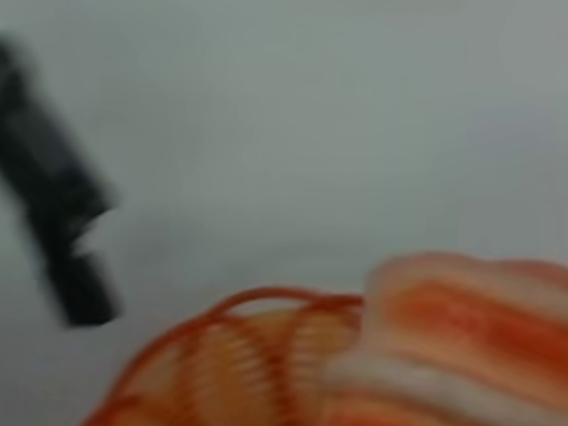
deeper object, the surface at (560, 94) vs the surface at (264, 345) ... The surface at (560, 94).
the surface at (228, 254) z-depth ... 15.7 inches.
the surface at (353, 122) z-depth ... 17.0 inches.
